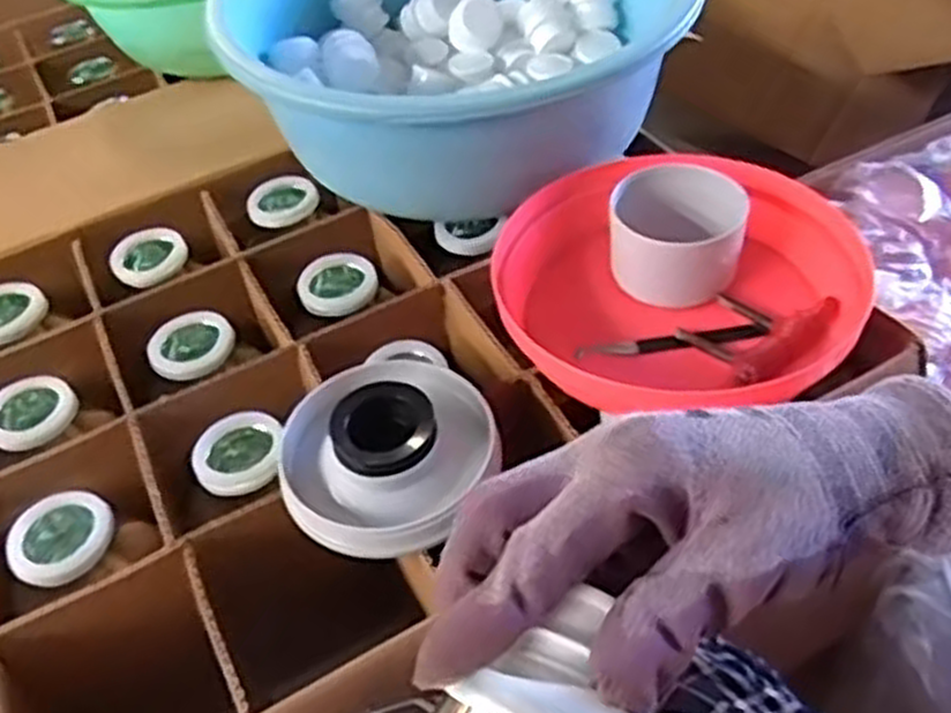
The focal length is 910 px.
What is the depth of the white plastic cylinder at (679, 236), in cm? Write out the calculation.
Endpoints: (679, 163), (679, 308)
True size ≈ 9.9 cm
Apparent size = 308 - 163 = 145 px
Depth = focal length × true size / apparent size = 910 × 9.9 / 145 = 62.1 cm
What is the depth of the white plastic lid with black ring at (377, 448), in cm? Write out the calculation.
Endpoints: (279, 457), (502, 457)
True size ≈ 13.1 cm
Apparent size = 502 - 279 = 223 px
Depth = focal length × true size / apparent size = 910 × 13.1 / 223 = 53.5 cm
